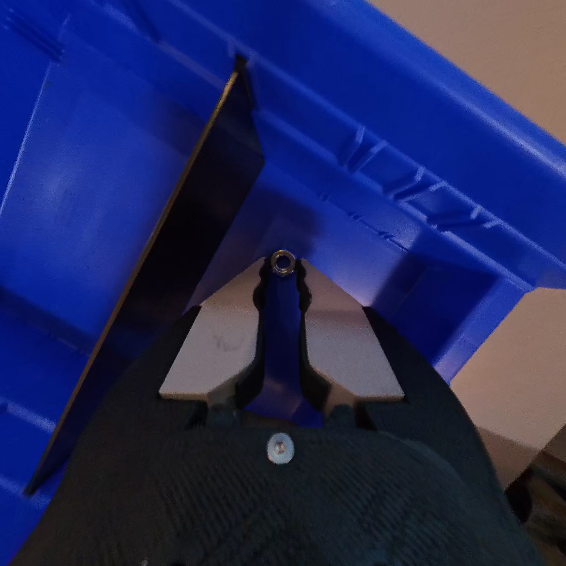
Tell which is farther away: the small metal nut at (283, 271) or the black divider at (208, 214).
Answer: Seen from the camera, of the small metal nut at (283, 271) and the black divider at (208, 214) the further one is the small metal nut.
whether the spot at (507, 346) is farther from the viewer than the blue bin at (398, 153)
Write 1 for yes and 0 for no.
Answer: 1
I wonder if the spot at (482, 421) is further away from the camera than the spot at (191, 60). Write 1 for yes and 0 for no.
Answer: 1
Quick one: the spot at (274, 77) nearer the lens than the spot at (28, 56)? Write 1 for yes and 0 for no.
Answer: 1
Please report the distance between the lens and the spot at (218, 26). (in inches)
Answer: Measured from the camera, the spot at (218, 26) is 2.7 in away.
